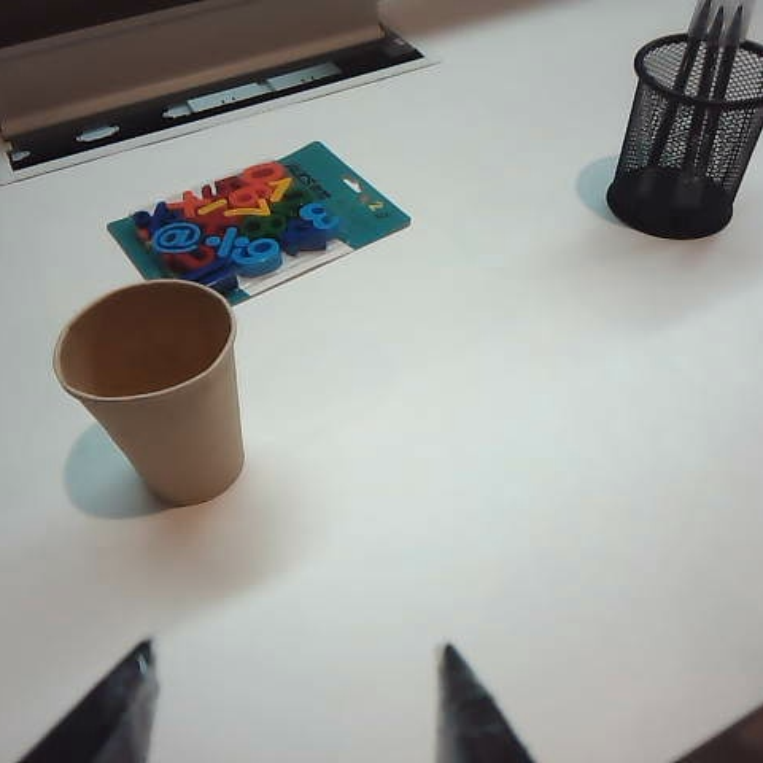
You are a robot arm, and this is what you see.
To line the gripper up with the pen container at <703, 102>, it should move 19.6 centimeters right and 2.0 centimeters up.
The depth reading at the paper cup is 35.3 centimeters.
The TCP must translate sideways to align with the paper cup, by 10.0 centimeters left.
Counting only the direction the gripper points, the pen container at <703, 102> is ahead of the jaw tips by 37.0 centimeters.
